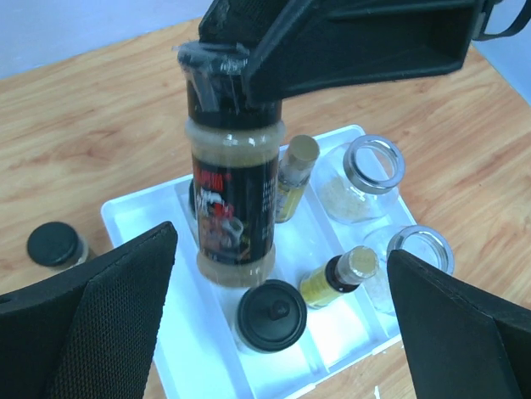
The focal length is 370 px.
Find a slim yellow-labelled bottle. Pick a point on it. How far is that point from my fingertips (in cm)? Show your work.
Where the fingertips would meet: pixel (281, 251), depth ≈ 14.9 cm
Slim yellow-labelled bottle: pixel (338, 278), depth ≈ 33.6 cm
Ahead = object depth − fingertip depth = 33.6 − 14.9 = 18.7 cm
Right of the fingertips ≈ 5.1 cm
Down from the fingertips ≈ 4.8 cm
Distance = √(ahead² + right² + down²) = √(18.7² + 5.1² + 4.8²) = 20.0 cm
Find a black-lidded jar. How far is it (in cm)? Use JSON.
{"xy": [235, 130], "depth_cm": 13.4}
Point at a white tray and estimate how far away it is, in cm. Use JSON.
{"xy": [209, 375], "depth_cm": 39.1}
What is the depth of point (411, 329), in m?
0.12
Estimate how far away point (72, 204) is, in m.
0.43
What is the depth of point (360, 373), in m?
0.42
